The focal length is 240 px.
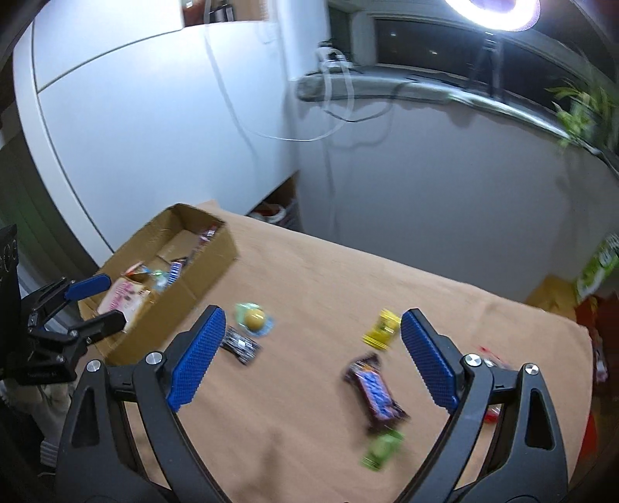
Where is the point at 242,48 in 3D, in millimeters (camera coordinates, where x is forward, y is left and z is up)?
(409, 165, 471)

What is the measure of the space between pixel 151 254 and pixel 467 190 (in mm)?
742

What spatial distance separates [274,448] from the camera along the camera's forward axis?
0.540 feet

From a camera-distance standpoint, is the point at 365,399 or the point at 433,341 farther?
the point at 365,399

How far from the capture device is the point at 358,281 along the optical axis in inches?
11.80

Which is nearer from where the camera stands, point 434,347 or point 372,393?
point 434,347

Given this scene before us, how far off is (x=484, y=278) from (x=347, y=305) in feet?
2.168

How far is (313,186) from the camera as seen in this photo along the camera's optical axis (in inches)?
32.12

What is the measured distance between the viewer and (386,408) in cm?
17.4

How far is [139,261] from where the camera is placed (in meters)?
0.339

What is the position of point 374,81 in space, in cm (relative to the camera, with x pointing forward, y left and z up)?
(47.7, -15.7, 40.8)

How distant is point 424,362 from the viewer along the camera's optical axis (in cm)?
7.9

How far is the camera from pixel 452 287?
27.2cm

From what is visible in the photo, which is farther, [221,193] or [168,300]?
[221,193]

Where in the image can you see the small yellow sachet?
(383, 329)

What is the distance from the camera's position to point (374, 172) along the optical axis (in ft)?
2.158

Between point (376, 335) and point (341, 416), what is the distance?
9.6 cm

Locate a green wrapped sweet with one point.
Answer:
[381, 449]

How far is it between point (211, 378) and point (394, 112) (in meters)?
0.649
